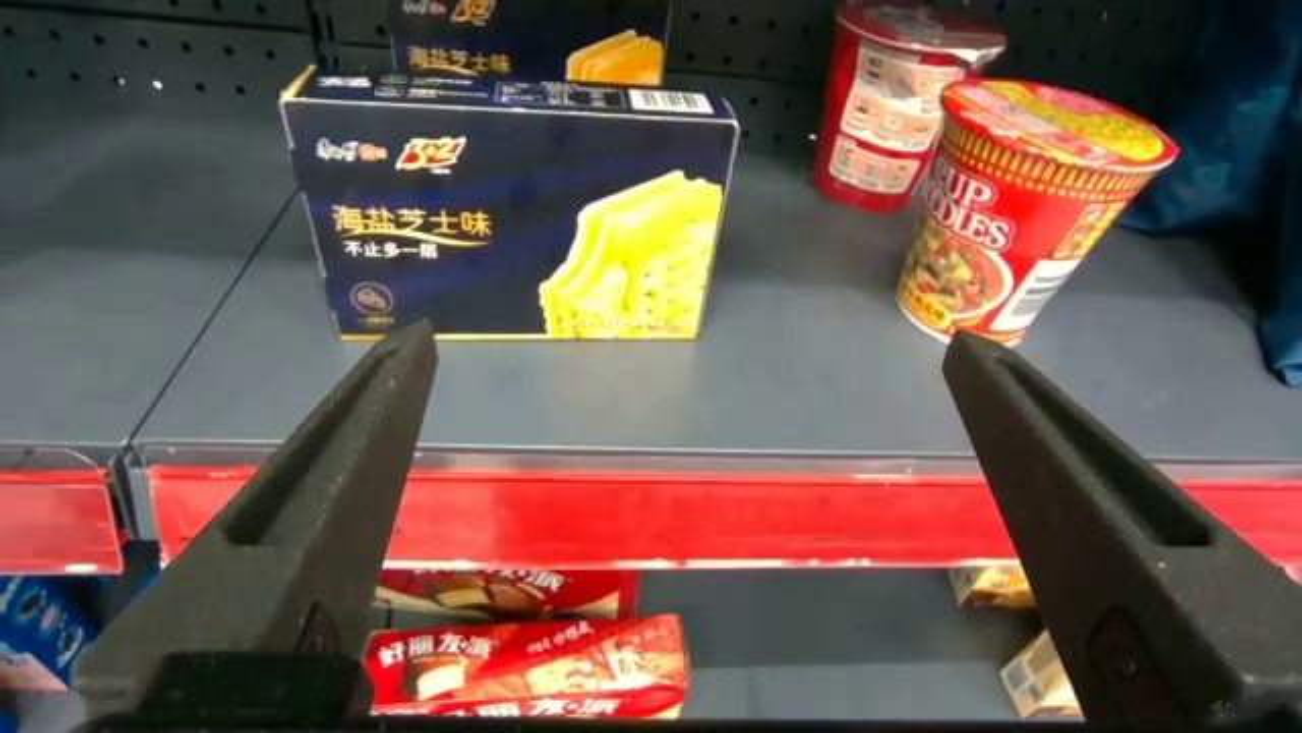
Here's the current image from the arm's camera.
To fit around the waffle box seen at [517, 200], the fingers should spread 10.4 centimetres.
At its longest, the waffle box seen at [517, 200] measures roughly 15.6 centimetres.
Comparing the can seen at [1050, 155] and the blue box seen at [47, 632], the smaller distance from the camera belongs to the can.
